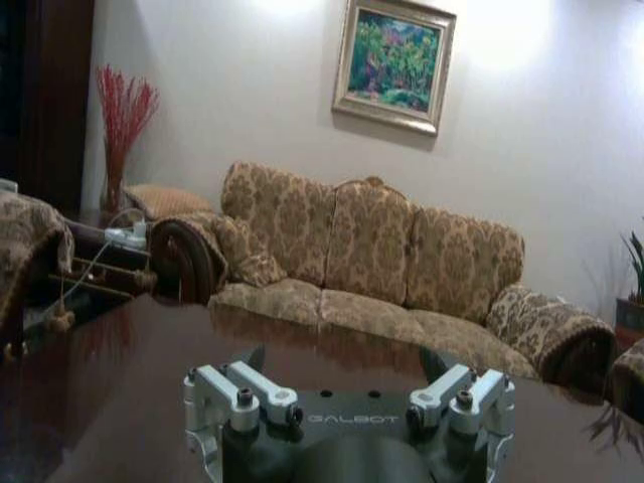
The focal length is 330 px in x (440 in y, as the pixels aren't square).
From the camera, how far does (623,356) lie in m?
1.442

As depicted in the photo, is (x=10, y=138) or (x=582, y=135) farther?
(x=582, y=135)

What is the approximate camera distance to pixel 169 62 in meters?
2.447

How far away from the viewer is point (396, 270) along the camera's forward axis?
7.113 ft

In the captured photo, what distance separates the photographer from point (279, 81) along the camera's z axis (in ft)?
8.038

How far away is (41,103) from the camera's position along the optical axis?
2088 mm

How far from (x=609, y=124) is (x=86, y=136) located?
3.959 meters

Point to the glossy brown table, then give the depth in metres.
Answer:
(121, 383), 0.658 metres

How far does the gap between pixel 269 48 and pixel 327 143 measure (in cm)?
67.9

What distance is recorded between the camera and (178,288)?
163.6 centimetres

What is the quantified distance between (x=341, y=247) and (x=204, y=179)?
1.152 m

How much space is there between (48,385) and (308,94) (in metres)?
2.159

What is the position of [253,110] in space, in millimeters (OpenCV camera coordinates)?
(-550, -759, 2467)

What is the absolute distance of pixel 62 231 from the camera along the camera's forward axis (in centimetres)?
119.2

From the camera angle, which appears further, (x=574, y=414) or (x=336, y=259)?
(x=336, y=259)

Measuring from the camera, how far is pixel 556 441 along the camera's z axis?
83.2 cm

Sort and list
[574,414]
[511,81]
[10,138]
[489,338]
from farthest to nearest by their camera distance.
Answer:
[511,81] > [10,138] > [489,338] > [574,414]

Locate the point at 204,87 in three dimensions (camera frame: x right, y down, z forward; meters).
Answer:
(-0.913, -0.888, 2.457)
